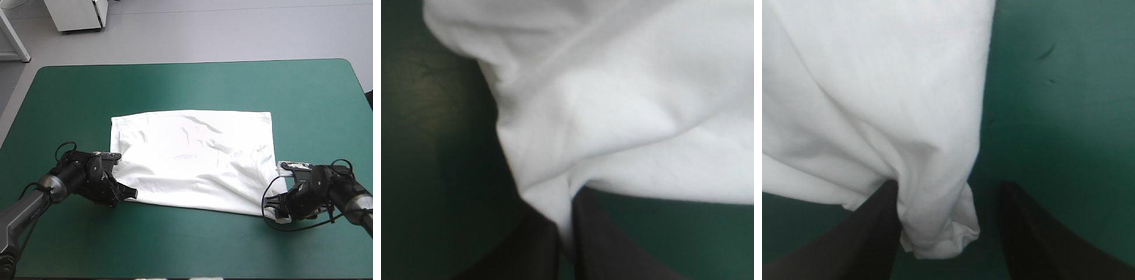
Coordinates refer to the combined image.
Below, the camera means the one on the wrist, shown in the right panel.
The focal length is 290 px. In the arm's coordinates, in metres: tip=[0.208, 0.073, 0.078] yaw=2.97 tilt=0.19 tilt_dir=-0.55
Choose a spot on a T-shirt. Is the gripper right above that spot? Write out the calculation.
T-shirt: pixel (879, 87)
Where the gripper would land: (951, 202)
Gap right in the picture ≈ -0.024 m
Gap up in the picture ≈ 0.051 m
Picture right, in the arm's axes = (cos(yaw), sin(yaw)) = (cos(2.97), sin(2.97)) = (-0.985, 0.171)
Picture up, in the arm's axes = (-sin(yaw), cos(yaw)) = (-0.171, -0.985)
Move = gap right · picture right + gap up · picture up = -0.024 · (-0.985, 0.171) + 0.051 · (-0.171, -0.985) = (0.015, -0.054) m
Target = tip + move = (0.208, 0.073) + (0.015, -0.054) = (0.223, 0.019) m
Distance to move = √(0.015² + (-0.054)²) = 0.056 m
Lined up (within 0.02 m)? 0.056 ≥ 0.02, so no
